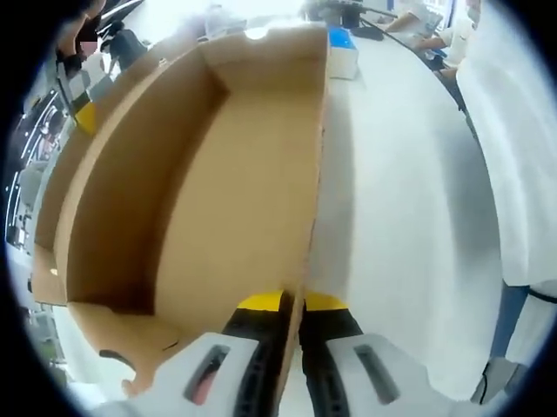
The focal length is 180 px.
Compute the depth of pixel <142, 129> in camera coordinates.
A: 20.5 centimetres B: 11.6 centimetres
B
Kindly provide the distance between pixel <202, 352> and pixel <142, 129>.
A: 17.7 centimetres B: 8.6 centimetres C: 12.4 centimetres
A
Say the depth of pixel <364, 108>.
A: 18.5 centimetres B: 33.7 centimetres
A
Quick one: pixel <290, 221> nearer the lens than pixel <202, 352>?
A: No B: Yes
A
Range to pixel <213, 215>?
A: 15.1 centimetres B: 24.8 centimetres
A
